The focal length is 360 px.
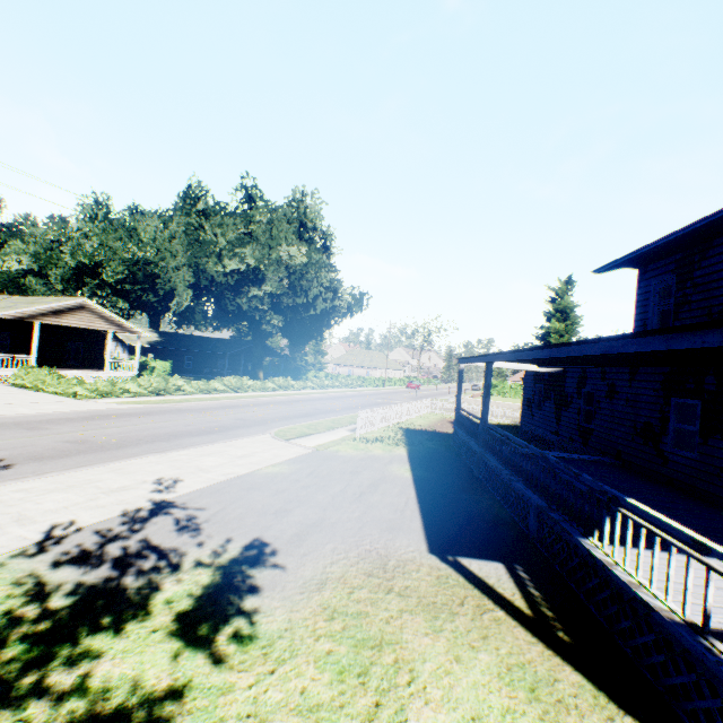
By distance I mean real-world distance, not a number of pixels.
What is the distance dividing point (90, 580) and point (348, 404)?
26843 mm

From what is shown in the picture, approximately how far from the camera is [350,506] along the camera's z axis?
360 inches

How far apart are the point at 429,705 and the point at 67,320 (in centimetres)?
3336

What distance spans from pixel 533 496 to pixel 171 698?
731 centimetres

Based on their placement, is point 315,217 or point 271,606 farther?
point 315,217

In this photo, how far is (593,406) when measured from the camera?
14875mm

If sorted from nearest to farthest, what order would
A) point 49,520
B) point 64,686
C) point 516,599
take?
point 64,686 → point 516,599 → point 49,520

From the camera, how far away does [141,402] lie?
71.7 ft

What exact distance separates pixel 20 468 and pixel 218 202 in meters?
33.3

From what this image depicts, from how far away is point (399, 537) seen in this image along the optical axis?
305 inches

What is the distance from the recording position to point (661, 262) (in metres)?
11.8

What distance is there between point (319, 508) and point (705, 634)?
22.6 ft

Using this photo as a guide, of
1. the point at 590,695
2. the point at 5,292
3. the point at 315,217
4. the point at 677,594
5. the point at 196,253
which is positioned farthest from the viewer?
the point at 5,292

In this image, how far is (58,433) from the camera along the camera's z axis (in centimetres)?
1349

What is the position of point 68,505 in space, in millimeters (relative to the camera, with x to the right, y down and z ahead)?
(-6206, 3049, 7652)

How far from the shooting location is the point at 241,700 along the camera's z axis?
148 inches

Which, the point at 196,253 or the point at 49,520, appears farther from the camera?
the point at 196,253

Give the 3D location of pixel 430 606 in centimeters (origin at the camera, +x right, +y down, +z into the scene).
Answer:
(107, 376, 555)

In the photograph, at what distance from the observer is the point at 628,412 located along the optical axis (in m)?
12.7

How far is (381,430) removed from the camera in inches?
808

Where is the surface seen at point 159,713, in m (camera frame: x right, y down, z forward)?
(-1.98, 3.45, 3.54)

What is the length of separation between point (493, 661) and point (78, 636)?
5111 mm
